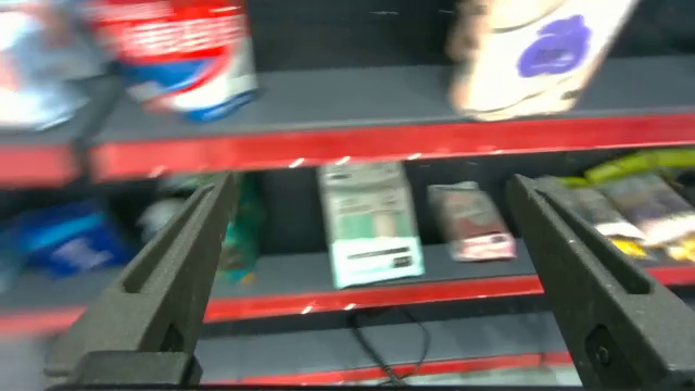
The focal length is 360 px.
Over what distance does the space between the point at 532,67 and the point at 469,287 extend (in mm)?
460

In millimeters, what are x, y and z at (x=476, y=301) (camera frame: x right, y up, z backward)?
(373, -300, -1055)

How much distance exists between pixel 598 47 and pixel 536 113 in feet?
0.283

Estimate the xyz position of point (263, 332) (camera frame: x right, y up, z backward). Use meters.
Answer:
(-0.237, -0.363, -0.971)

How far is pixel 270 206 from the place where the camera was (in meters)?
0.811

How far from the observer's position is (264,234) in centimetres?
76.9

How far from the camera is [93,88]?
46.1 centimetres

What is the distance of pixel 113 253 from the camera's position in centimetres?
70.0

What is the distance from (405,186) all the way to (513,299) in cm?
59.7

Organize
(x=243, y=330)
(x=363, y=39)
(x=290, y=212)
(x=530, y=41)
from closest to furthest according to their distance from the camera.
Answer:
(x=530, y=41) → (x=363, y=39) → (x=290, y=212) → (x=243, y=330)

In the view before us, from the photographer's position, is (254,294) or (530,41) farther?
(254,294)

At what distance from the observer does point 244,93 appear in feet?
1.419

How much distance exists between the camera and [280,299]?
0.676 m

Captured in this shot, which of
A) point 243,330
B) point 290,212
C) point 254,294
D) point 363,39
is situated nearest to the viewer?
point 363,39

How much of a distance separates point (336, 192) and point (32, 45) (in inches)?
19.05

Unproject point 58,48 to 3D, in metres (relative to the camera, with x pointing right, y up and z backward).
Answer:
(-0.359, 0.186, -0.434)

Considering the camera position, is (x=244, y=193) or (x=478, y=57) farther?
(x=244, y=193)

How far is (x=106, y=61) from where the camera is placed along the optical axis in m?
0.494

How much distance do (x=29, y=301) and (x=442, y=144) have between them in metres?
0.804

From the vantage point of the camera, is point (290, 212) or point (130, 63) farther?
point (290, 212)

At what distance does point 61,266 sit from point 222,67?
58.0 cm

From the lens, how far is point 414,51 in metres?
0.541

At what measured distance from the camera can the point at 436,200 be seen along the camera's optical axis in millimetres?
815
